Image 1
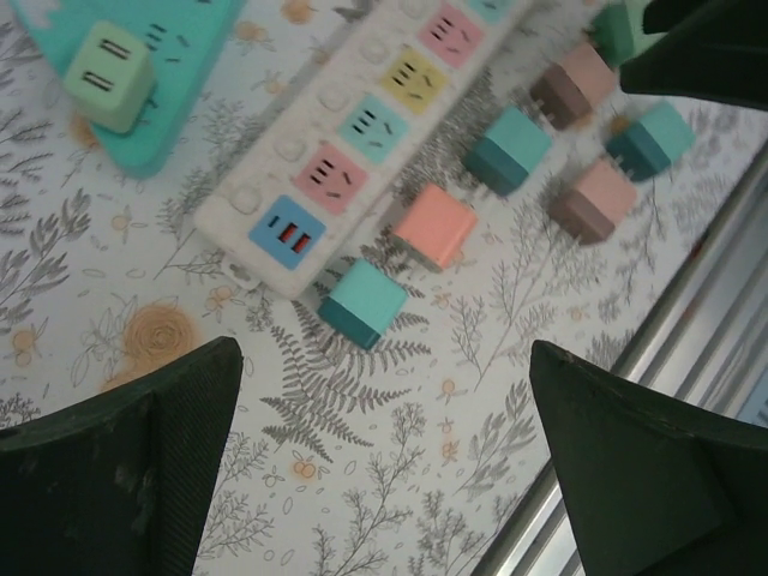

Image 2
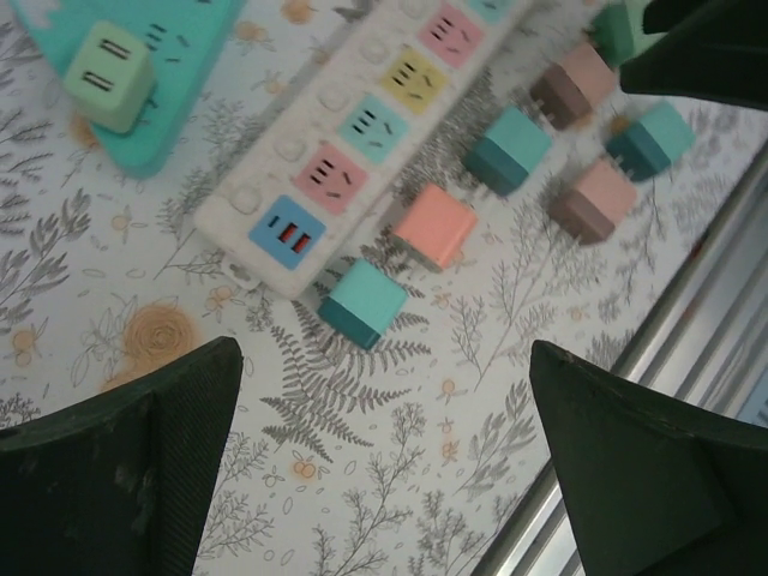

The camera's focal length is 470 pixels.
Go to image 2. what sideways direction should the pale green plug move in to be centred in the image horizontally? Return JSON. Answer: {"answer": "right"}
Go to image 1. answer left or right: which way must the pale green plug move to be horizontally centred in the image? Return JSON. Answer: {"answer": "right"}
